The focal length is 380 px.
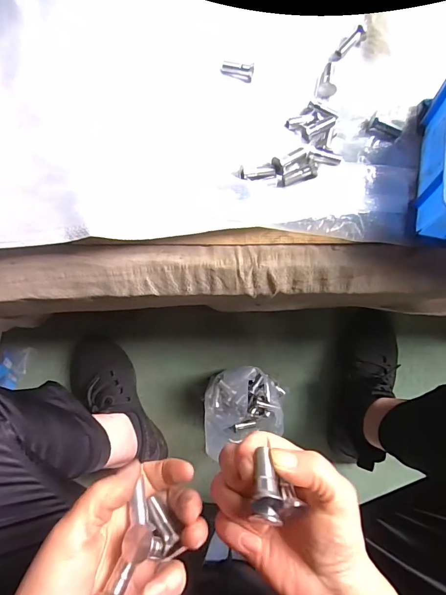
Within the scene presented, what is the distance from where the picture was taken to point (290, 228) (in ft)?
1.190

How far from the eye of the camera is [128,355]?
67.6 centimetres

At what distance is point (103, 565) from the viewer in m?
0.227

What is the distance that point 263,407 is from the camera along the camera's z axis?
58.6 cm

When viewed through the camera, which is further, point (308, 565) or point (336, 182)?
point (336, 182)

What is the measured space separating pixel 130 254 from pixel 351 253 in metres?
0.223

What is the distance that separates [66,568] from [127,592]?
0.046 metres

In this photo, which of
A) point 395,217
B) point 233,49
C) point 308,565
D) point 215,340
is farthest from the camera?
point 215,340

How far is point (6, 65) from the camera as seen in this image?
0.371m

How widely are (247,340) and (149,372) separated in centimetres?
18.4

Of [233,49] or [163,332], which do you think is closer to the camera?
[233,49]

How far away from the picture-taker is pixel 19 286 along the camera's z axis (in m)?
0.397

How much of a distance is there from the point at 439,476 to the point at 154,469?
0.291 m

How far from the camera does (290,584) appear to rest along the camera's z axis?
0.229 metres

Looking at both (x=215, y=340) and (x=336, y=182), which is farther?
(x=215, y=340)

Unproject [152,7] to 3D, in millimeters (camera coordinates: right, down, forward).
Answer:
(-77, -317, 412)

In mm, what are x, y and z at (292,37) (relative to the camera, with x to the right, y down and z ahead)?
(78, -289, 420)

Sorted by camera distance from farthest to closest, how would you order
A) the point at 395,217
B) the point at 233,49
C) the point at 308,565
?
the point at 233,49 → the point at 395,217 → the point at 308,565

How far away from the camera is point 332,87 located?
407 mm

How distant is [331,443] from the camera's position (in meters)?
0.613

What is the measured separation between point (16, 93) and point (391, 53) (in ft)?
1.291

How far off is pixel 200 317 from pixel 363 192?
1.282ft

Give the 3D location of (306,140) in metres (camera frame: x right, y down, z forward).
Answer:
(0.087, -0.162, 0.391)
